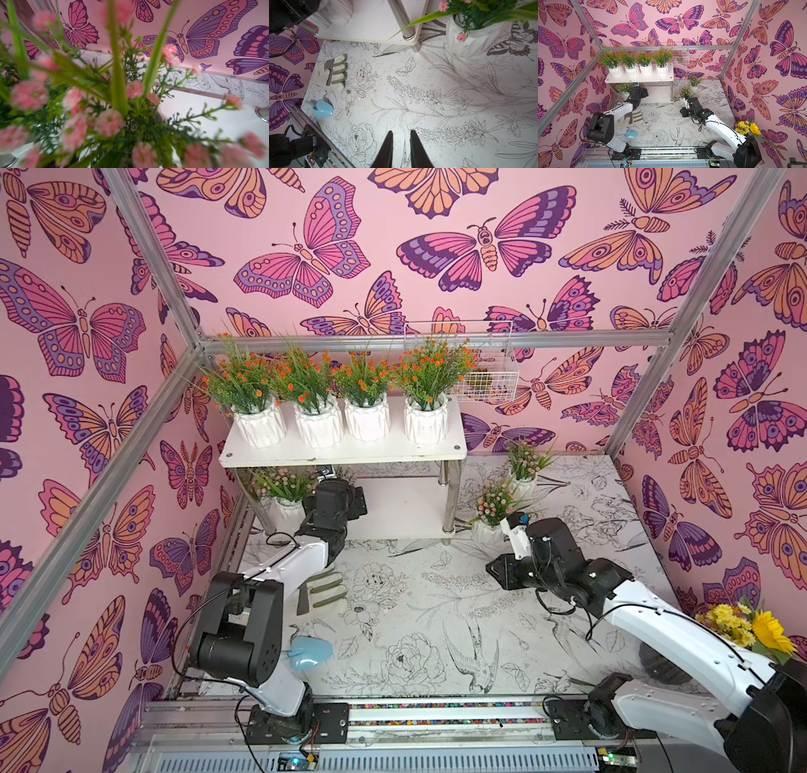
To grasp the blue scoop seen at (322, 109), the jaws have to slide left.
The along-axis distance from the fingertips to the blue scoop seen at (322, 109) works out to 232 mm.
